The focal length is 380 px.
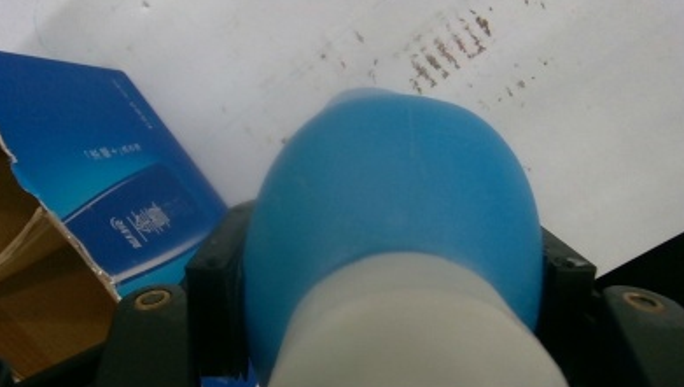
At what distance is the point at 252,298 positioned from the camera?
3.07 inches

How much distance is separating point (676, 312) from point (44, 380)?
0.353 ft

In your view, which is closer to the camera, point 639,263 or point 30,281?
point 30,281

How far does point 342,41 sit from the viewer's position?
0.993 ft

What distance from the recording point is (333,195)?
0.075 metres

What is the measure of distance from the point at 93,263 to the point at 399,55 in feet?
0.825

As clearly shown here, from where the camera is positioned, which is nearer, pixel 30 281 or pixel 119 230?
pixel 119 230

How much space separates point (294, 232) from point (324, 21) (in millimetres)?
266

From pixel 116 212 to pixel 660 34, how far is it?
39.6cm

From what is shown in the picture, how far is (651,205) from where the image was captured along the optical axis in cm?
32.1

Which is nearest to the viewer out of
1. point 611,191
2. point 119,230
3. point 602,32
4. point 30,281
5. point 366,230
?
point 366,230

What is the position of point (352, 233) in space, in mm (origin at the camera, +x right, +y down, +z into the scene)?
(2, 8, 71)

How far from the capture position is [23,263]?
0.742 feet

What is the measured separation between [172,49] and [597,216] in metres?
0.383

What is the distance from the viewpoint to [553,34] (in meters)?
0.293

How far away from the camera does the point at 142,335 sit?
0.194 feet

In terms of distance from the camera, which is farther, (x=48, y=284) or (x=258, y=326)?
(x=48, y=284)

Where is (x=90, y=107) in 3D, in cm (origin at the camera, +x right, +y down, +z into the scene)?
(-16.7, -5.7, 24.7)

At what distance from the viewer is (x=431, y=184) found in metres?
0.074

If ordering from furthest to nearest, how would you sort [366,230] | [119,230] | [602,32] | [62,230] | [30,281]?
1. [602,32]
2. [30,281]
3. [119,230]
4. [62,230]
5. [366,230]

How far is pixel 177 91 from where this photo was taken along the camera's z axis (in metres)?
0.319

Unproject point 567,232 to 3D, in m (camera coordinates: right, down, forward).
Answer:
(0.194, 0.033, 0.330)

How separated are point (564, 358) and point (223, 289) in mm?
73
